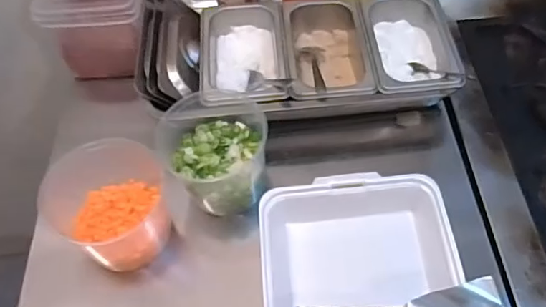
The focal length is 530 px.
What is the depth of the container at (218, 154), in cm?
59.7
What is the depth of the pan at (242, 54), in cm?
68.3
